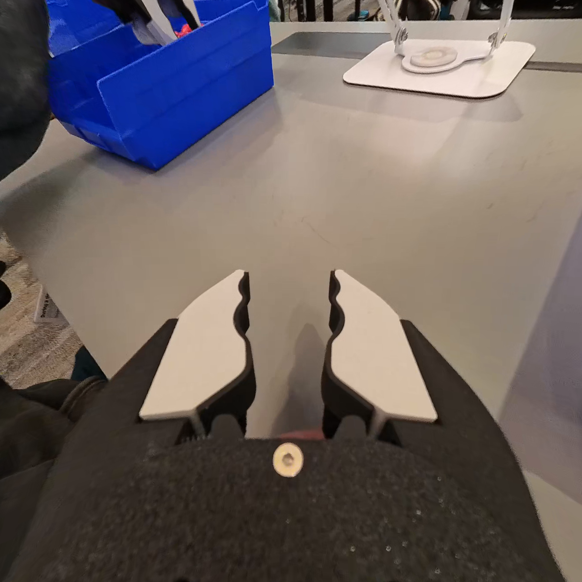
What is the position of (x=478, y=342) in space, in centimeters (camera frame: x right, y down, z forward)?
(12.1, 3.3, 15.8)

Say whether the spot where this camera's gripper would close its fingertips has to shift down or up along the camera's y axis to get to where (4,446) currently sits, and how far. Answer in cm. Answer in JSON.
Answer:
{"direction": "down", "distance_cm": 14.0}

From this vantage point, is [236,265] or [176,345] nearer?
[176,345]

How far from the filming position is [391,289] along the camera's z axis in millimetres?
188

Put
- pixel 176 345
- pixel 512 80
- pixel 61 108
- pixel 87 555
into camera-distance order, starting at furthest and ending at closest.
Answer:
pixel 61 108, pixel 512 80, pixel 176 345, pixel 87 555

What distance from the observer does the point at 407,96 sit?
1.094 ft

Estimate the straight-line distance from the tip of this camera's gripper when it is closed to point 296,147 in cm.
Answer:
24.5

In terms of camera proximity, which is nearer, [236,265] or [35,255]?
[236,265]

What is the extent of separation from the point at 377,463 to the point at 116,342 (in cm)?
22.4

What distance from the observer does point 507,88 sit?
0.304m

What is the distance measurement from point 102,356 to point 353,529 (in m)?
0.228

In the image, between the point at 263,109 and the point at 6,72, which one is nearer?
the point at 6,72

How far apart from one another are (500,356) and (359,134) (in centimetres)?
28.6

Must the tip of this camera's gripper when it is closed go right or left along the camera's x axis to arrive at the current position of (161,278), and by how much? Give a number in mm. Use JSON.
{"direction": "left", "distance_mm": 124}

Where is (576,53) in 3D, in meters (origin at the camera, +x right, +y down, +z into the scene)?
(0.373, -0.310, 0.319)

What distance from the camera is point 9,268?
1450 millimetres

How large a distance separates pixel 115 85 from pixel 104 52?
219mm

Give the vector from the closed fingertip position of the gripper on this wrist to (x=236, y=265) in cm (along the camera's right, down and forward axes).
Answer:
(-5.0, -1.4, 8.3)

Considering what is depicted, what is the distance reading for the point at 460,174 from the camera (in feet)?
0.786

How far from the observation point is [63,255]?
276mm

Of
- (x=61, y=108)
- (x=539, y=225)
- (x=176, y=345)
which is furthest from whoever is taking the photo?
(x=61, y=108)

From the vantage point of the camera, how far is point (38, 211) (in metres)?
0.334

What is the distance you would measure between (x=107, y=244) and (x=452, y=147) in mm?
393

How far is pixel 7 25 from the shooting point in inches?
10.28

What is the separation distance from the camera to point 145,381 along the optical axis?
0.069 meters

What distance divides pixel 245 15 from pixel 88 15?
0.603 metres

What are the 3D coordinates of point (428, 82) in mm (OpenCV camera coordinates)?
(190, -287, 336)
